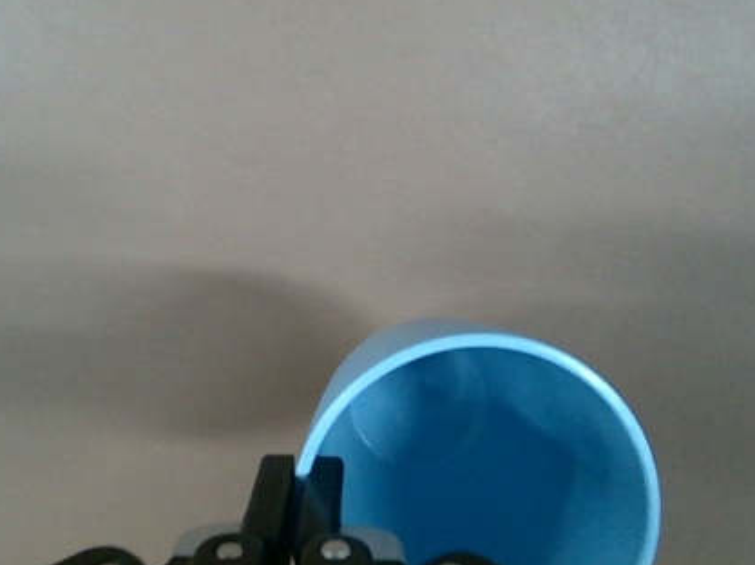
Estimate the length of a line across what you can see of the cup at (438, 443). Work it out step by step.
Physical span ≈ 7.3 cm
Edge pixels: (319, 406), (661, 513)
Span in the image = √((661 - 319)² + (513 - 406)²) = 358 px
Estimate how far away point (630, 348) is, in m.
0.33
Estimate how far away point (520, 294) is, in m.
0.32
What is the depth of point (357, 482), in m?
0.22
